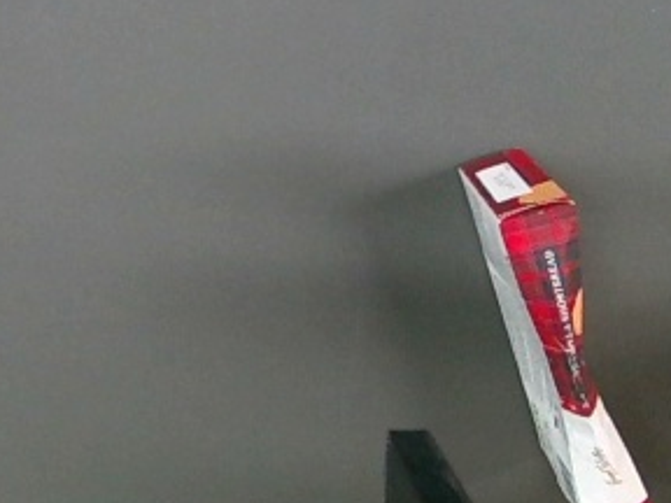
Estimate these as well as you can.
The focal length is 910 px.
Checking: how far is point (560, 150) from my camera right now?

around 23.6 in

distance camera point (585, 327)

around 25.4 in

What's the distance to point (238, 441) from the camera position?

around 25.5 in

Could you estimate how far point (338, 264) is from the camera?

around 24.0 in

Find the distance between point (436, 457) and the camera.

around 5.8 in

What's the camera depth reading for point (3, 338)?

around 23.8 in

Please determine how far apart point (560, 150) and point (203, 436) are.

around 12.1 in

